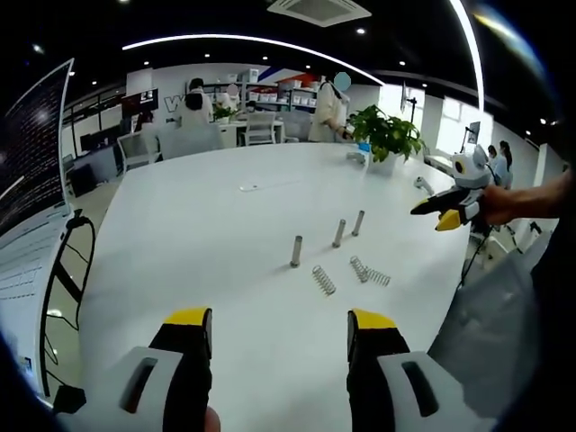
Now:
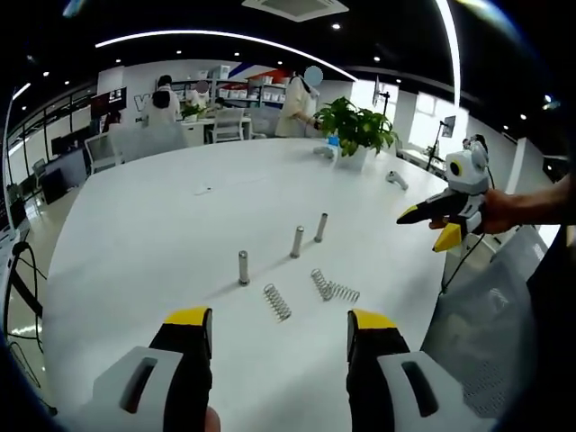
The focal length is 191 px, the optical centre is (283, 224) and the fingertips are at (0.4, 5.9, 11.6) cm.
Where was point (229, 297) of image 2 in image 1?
[280, 277]
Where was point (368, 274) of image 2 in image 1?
[399, 262]
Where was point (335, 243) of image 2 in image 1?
[371, 237]
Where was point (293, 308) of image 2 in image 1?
[336, 287]
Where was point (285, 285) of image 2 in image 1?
[330, 268]
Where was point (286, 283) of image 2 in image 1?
[330, 267]
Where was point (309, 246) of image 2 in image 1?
[347, 238]
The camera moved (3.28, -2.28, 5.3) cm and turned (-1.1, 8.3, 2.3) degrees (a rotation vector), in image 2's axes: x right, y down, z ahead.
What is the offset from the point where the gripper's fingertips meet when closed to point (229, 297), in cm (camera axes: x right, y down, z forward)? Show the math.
Match in image 1: (280, 277)
Lens distortion: too large to triangulate
Depth ≈ 24.1 cm
Right of the camera ≈ -7.3 cm
Down from the camera ≈ 10.1 cm
Offset = (right, down, depth) - fingertips = (-7.3, 10.1, 24.1) - (0.4, 5.9, 11.6) = (-7.7, 4.2, 12.5) cm
Between the fingers? no
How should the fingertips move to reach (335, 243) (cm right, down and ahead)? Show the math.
Match in image 1: (371, 237)
Lens distortion: small
Without the rotation = (371, 237) rotated by (1.1, -8.3, -2.3) degrees = (340, 230)
Parallax in y = 230 - 243 = -13 px
Pixels from centre = 230 - 224 = 6 px
Depth = (focal length × move down - pixels from centre × move ahead) / parallax = (191 × (-2.28) - 6 × 5.3) / (-13) = (-435.48 - 31.8) / (-13) = -467.28 / (-13) = 35.9 cm
Right of the camera ≈ 10.1 cm
Down from the camera ≈ 3.8 cm
Offset = (right, down, depth) - fingertips = (10.1, 3.8, 35.9) - (0.4, 5.9, 11.6) = (9.7, -2.1, 24.3) cm
Between the fingers? no
